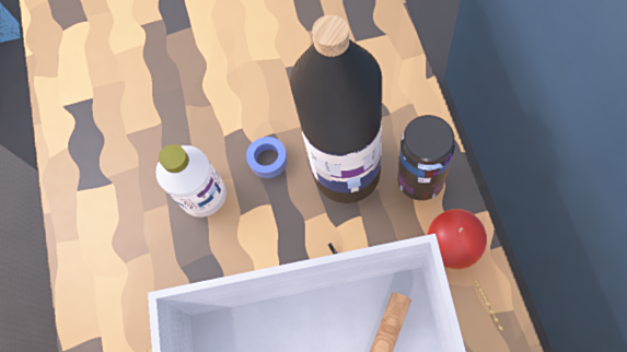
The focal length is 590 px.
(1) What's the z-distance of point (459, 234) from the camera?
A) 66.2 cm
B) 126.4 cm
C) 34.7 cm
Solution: A) 66.2 cm
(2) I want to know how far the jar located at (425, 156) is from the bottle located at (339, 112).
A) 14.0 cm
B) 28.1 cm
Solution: A) 14.0 cm
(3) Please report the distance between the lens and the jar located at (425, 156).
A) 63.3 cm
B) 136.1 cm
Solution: A) 63.3 cm
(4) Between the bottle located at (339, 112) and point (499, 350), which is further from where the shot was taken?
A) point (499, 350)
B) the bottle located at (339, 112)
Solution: A) point (499, 350)
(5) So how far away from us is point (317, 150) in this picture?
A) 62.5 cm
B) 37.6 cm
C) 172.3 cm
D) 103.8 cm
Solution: A) 62.5 cm
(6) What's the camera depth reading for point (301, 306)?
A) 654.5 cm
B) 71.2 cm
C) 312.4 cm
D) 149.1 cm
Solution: B) 71.2 cm
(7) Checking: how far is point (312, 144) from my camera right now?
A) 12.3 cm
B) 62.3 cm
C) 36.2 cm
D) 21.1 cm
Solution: B) 62.3 cm
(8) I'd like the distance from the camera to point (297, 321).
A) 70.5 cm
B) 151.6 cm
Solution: A) 70.5 cm
